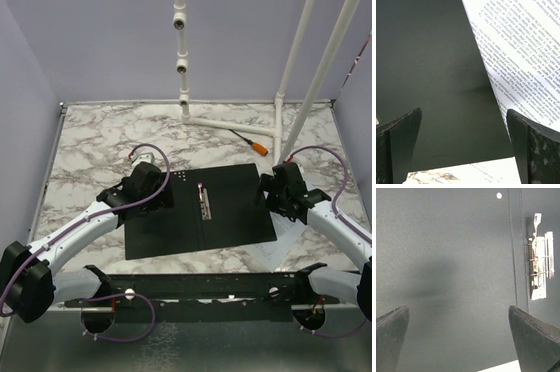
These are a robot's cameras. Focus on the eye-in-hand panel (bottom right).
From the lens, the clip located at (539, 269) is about eleven inches away.
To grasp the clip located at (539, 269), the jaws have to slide right.
